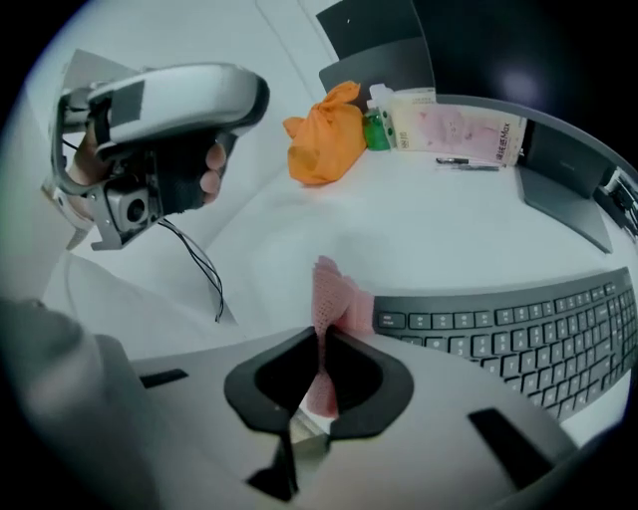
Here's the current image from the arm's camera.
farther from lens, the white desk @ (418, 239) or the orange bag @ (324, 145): the orange bag
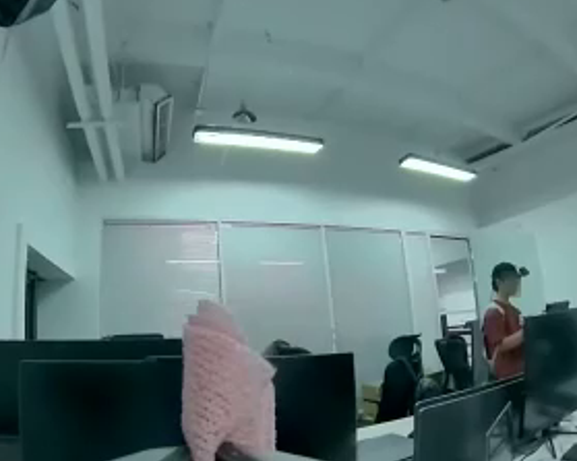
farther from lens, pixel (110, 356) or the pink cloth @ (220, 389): pixel (110, 356)
